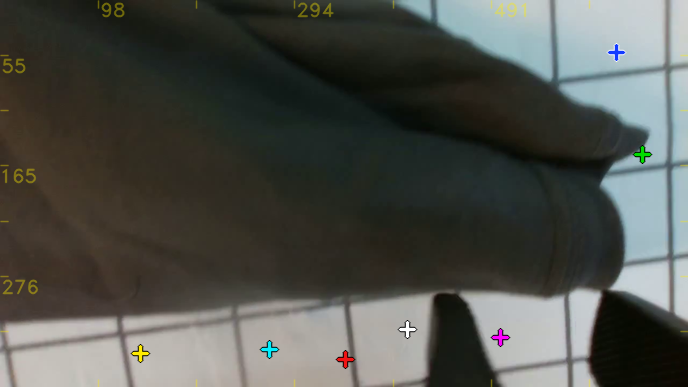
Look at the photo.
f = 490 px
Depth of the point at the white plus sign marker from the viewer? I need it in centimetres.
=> 21.1 centimetres
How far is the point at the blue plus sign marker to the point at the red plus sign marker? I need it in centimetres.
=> 17.0 centimetres
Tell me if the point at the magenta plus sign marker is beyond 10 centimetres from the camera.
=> Yes
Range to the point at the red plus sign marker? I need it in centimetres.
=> 21.1 centimetres
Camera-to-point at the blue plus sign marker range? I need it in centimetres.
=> 19.9 centimetres
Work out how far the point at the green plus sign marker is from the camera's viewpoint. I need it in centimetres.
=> 20.5 centimetres
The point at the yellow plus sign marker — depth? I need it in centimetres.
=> 20.7 centimetres
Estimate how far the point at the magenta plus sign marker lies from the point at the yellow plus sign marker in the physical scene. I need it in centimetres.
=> 15.4 centimetres
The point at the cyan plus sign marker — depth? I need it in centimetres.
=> 20.9 centimetres
